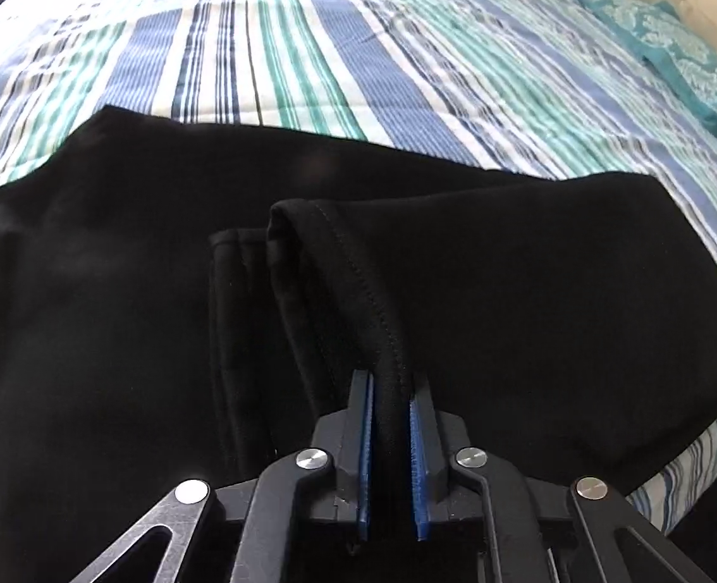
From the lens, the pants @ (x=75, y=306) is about 13.7 centimeters away.
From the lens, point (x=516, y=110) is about 30.9 centimeters away.
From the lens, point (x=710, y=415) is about 14.3 centimeters away.
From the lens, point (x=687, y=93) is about 47.5 centimeters away.
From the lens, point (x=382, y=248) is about 15.2 centimeters away.
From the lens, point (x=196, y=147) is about 17.5 centimeters away.
